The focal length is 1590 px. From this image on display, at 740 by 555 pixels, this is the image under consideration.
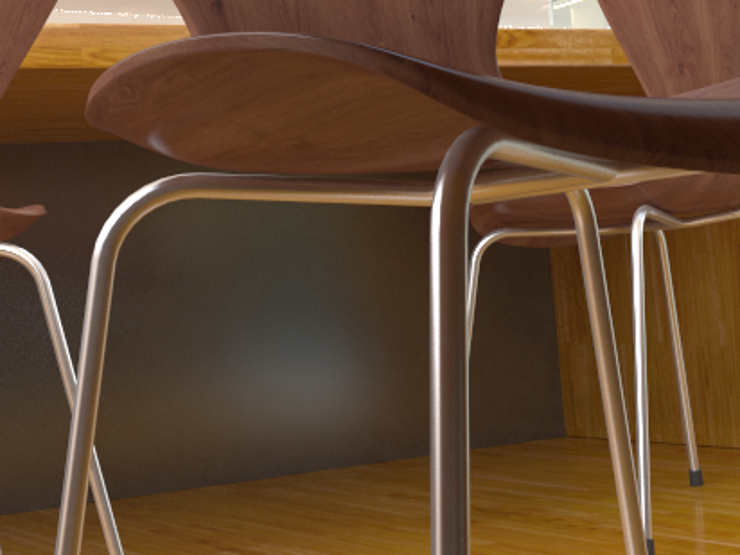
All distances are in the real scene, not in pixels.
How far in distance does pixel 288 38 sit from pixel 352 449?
2.17m

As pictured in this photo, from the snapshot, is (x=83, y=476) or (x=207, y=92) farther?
(x=83, y=476)

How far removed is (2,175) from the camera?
238 centimetres

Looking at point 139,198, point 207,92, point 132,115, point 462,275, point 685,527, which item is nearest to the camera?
point 462,275

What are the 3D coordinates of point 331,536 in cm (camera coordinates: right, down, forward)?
(-5, 31, 196)

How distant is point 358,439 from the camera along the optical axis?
2.69 m

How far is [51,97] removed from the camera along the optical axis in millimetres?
1899

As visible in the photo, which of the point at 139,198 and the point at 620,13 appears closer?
the point at 139,198

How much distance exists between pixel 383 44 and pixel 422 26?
1.1 inches

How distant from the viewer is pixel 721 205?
1.86 m

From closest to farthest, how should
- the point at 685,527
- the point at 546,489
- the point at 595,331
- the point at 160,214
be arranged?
the point at 595,331, the point at 685,527, the point at 546,489, the point at 160,214

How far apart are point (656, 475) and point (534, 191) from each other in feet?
5.55

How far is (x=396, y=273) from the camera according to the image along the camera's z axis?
9.01 feet

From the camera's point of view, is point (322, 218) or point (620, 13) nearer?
point (620, 13)

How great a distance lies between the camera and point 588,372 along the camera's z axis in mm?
2857

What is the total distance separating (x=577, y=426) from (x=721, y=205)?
3.58 feet

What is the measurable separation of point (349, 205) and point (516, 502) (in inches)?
28.7

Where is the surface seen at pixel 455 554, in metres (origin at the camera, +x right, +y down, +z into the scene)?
(0.03, 0.08, 0.50)

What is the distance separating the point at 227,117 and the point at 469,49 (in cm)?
29

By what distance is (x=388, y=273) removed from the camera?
2738 mm

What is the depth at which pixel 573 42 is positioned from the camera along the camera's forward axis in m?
2.04

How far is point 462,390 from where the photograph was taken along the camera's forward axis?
505 millimetres

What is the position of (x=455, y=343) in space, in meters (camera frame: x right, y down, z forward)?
(0.03, 0.02, 0.51)
